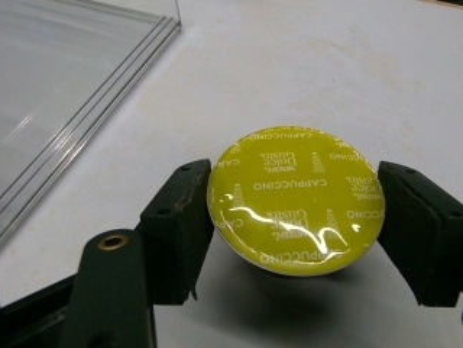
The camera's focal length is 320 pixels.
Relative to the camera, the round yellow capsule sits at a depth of 86 mm.
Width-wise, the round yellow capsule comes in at 48 mm.
